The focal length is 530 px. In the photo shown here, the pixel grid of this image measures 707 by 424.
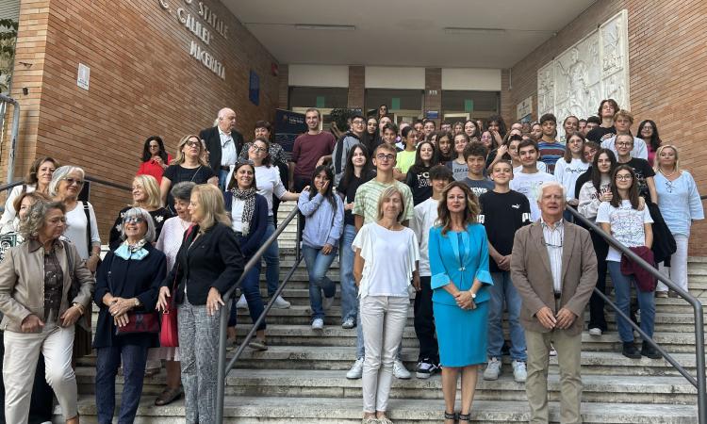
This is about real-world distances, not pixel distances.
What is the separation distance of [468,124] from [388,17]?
6105 mm

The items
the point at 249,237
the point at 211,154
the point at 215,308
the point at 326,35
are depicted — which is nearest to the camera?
the point at 215,308

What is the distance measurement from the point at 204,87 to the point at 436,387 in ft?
27.2

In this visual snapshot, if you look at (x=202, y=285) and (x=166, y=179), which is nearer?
(x=202, y=285)

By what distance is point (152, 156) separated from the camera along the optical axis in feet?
20.1

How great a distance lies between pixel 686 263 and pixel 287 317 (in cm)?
411

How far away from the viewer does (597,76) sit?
10758mm

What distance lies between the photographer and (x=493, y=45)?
538 inches

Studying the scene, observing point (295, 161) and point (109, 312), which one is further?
point (295, 161)

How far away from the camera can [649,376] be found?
427 cm

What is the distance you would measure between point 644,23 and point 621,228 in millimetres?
6378

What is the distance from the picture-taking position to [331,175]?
4.99m

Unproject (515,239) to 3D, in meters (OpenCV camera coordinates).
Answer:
(1.11, 0.19, 3.67)

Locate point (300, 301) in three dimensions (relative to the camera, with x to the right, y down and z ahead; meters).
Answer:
(-0.54, 0.91, 5.43)

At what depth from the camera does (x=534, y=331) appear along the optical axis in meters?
3.48

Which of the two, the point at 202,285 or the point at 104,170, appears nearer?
the point at 202,285

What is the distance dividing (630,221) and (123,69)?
22.6 ft

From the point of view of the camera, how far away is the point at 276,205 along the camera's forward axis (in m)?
5.73

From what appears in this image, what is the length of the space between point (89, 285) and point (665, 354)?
408 cm

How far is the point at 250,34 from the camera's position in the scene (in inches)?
512

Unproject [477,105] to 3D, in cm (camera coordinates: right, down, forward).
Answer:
(361, -311, 1549)

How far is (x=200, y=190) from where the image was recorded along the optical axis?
11.9 feet

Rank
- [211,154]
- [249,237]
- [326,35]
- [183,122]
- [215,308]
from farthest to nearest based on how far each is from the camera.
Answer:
[326,35] → [183,122] → [211,154] → [249,237] → [215,308]
